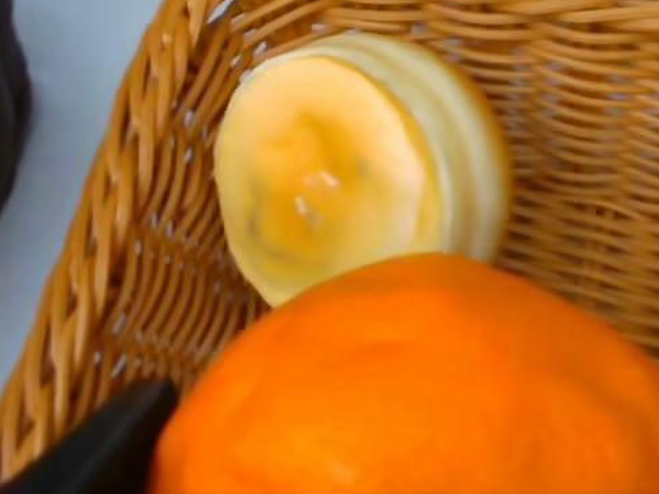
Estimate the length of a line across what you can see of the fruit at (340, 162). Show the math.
Physical span ~ 6.9 cm
Opposite edges: (217, 189), (498, 128)
Apparent span = sqrt((498 - 217)**2 + (189 - 128)**2) = 288 px
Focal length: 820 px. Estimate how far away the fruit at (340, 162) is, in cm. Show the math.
Distance = focal length * physical span / apparent span = 820 * 6.9 / 288 = 19.6 cm
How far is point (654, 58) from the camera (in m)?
0.206
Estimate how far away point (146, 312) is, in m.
0.188
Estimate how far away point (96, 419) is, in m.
0.112
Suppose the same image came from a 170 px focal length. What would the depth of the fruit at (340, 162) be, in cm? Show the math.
Distance = focal length * physical span / apparent span = 170 * 6.9 / 288 = 4.1 cm
